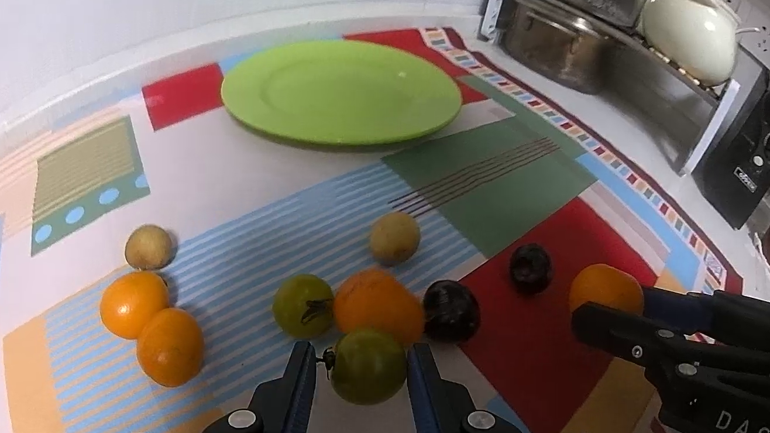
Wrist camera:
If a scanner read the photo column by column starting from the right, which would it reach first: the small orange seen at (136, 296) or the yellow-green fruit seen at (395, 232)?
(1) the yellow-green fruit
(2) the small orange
(1)

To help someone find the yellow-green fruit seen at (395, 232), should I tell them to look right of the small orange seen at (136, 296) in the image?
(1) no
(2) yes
(2)

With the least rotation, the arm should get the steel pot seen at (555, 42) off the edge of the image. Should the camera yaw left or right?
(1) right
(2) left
(2)

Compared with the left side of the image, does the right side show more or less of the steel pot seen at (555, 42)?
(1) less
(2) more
(2)

